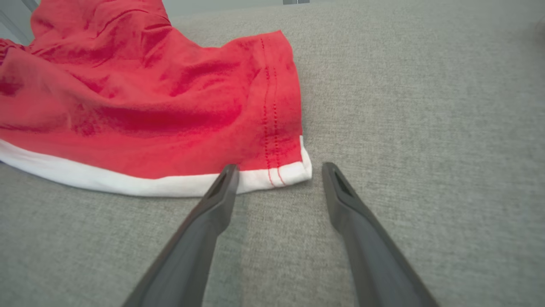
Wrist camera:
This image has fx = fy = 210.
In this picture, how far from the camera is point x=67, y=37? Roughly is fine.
185 millimetres

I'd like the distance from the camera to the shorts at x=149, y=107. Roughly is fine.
127 millimetres

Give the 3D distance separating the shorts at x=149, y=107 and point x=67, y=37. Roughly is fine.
154 millimetres

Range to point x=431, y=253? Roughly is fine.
80 millimetres

